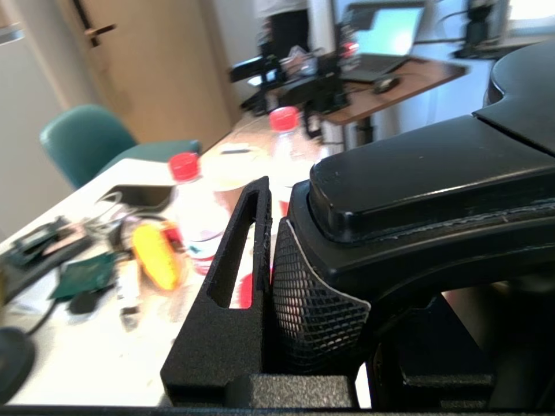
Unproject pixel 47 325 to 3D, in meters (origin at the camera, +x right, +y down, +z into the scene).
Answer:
(-0.328, 0.168, 0.529)

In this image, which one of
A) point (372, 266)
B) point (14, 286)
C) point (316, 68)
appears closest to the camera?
point (372, 266)

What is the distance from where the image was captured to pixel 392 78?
1.185m

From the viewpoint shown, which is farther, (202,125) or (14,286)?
(202,125)

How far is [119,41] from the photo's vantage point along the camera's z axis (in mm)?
2150

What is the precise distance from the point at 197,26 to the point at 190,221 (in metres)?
2.587

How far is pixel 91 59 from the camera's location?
201.6 centimetres

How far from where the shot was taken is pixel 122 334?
49.0cm

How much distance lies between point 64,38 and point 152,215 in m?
1.713

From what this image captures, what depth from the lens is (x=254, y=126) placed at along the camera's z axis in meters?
3.156

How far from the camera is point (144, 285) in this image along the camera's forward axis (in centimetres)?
55.8

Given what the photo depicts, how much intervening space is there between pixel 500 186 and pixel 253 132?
3.077m

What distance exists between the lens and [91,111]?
1.545 metres

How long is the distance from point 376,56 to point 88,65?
5.044 feet

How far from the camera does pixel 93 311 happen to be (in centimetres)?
53.2

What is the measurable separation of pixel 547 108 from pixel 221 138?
306.5 cm

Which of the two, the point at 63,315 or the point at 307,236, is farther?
the point at 63,315

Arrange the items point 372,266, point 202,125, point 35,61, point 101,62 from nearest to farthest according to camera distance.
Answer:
1. point 372,266
2. point 35,61
3. point 101,62
4. point 202,125

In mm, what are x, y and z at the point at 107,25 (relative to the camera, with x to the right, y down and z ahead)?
(-934, -1008, 2071)

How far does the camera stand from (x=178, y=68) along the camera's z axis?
255.6 centimetres

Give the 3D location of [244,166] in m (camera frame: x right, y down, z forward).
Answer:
(-0.053, -0.067, 0.619)

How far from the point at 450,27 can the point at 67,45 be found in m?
1.798

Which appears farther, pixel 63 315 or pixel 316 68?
pixel 316 68
